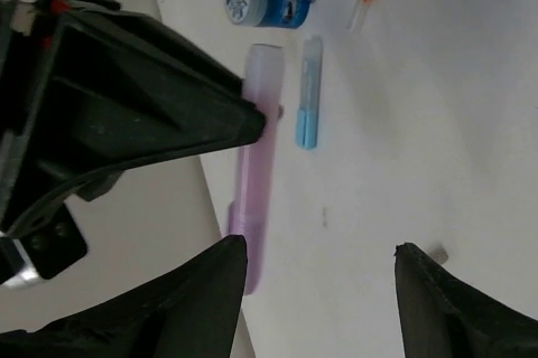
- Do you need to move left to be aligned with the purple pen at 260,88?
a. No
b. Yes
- b
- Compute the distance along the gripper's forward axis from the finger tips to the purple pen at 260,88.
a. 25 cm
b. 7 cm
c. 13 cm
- b
